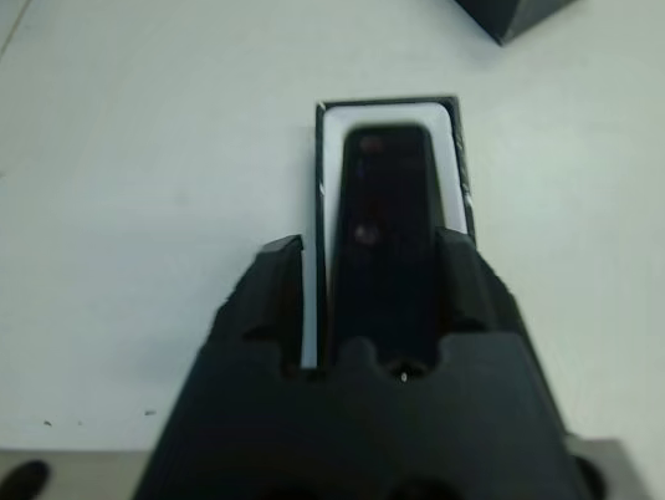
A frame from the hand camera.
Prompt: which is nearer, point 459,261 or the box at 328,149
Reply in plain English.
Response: Looks like point 459,261.

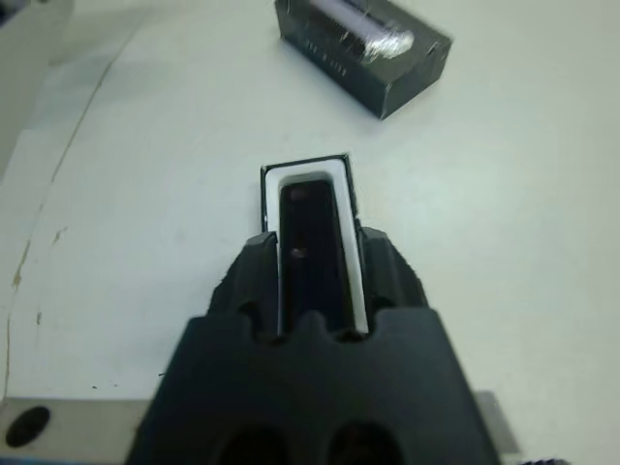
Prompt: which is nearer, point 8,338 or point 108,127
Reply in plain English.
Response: Looks like point 8,338.

